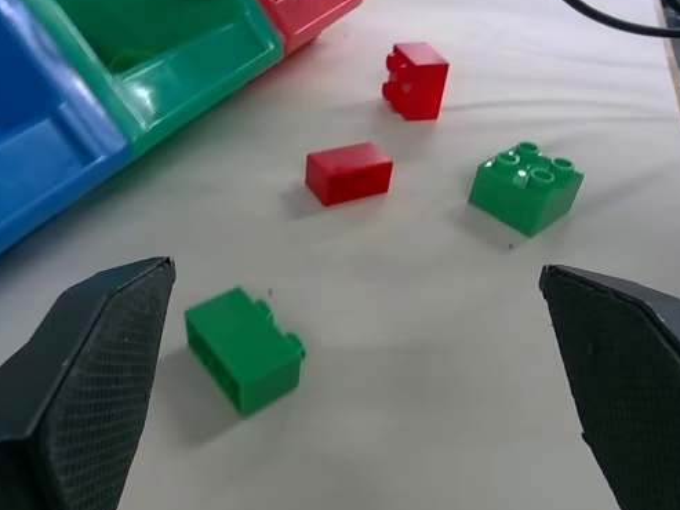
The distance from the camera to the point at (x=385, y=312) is 7.1 inches.
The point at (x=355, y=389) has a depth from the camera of 6.1 inches.
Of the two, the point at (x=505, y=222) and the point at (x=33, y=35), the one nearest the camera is the point at (x=33, y=35).
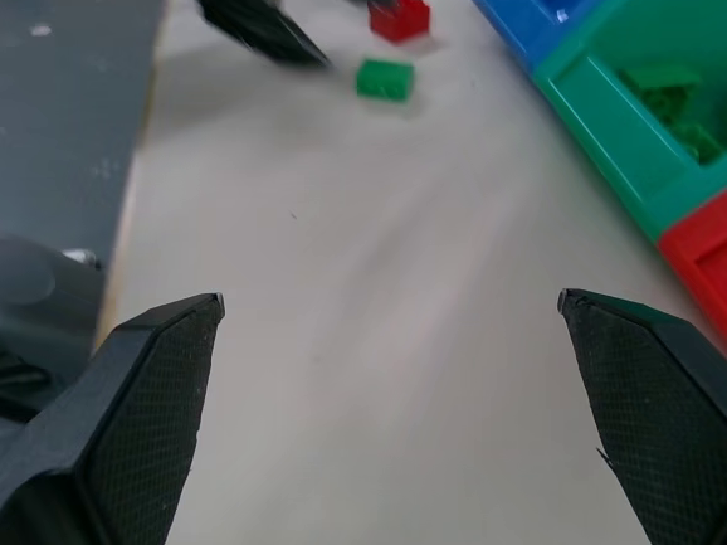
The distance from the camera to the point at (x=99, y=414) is 2.3 inches.
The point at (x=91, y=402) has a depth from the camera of 2.4 inches.
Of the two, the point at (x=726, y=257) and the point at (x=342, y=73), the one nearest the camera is the point at (x=726, y=257).
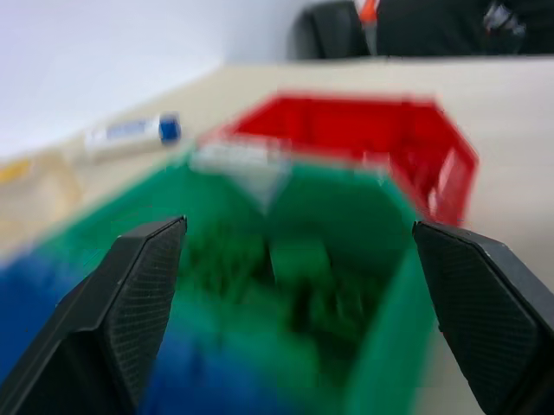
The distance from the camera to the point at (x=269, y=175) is 8.1 inches.
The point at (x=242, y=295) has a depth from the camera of 8.1 inches.
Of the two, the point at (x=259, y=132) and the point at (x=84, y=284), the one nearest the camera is the point at (x=84, y=284).
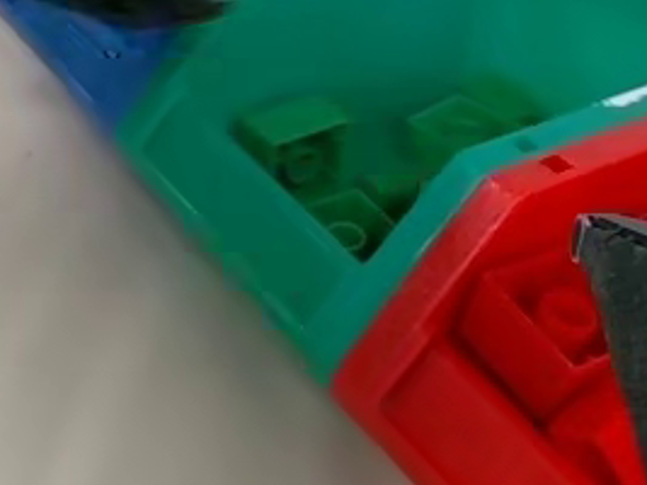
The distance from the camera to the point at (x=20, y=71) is 15.7 inches.
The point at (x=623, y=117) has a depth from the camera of 10.4 inches.
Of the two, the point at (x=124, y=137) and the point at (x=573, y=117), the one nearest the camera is the point at (x=573, y=117).
